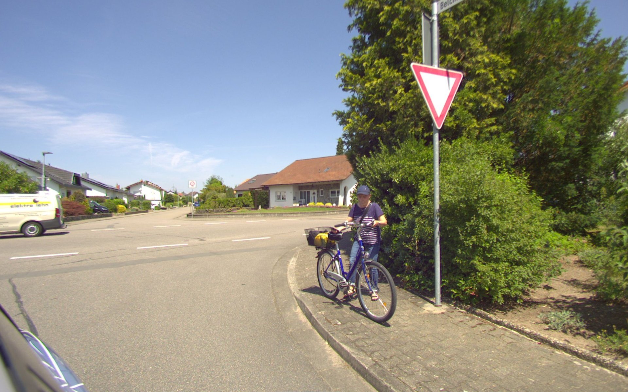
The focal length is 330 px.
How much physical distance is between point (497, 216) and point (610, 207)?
1.92 metres

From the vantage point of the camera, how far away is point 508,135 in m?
6.48

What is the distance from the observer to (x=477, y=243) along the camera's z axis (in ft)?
12.2

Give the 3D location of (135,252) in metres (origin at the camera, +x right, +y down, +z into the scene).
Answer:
(-5.03, 1.62, 9.45)

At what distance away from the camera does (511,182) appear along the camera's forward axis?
400 centimetres

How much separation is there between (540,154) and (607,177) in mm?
1643

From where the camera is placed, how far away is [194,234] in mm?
14017

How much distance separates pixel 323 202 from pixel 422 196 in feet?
121

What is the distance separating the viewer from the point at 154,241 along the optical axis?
11620 mm

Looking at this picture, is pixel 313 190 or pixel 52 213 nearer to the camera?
pixel 52 213

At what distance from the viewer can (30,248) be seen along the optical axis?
10.7m

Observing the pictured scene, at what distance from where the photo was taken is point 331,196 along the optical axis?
41.6m

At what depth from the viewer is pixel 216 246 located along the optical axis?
34.3 feet

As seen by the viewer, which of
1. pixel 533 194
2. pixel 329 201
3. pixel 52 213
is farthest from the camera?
pixel 329 201

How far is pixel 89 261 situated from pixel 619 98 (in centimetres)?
1223

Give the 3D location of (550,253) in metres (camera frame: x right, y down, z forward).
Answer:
(2.77, 0.65, 3.74)

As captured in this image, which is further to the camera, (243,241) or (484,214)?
(243,241)

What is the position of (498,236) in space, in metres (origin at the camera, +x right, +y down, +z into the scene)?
(2.14, 0.46, 3.68)

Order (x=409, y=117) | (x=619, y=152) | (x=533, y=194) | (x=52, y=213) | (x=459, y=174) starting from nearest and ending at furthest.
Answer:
(x=533, y=194) < (x=459, y=174) < (x=409, y=117) < (x=619, y=152) < (x=52, y=213)

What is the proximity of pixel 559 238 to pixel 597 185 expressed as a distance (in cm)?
557

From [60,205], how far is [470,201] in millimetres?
16832

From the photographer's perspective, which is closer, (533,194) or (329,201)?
(533,194)

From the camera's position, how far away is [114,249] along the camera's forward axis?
10115mm
